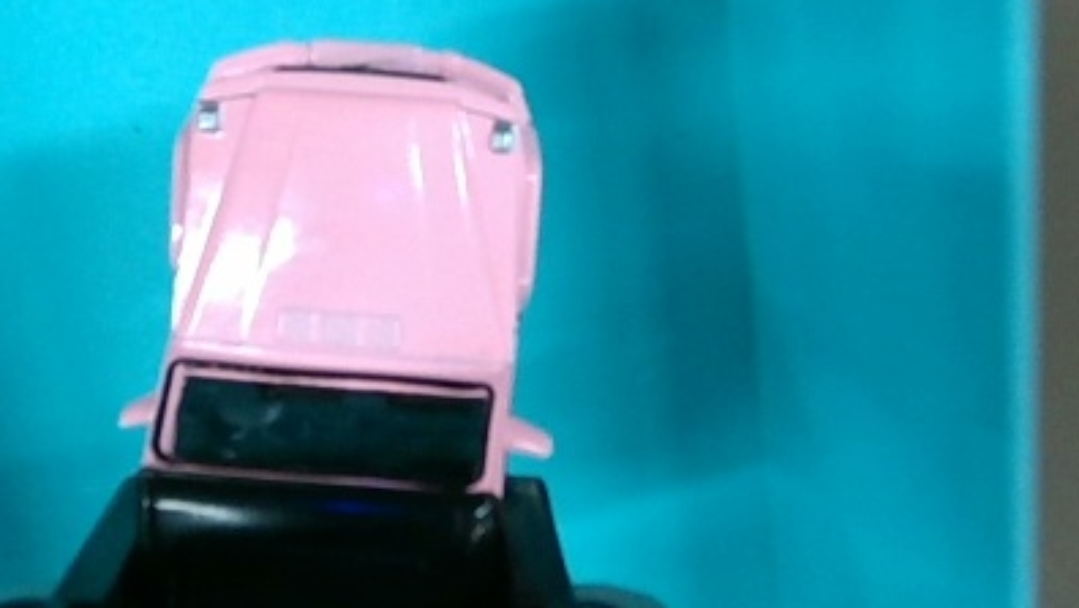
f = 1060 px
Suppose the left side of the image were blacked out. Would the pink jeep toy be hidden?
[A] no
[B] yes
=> B
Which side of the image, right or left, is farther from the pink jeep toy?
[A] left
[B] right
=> B
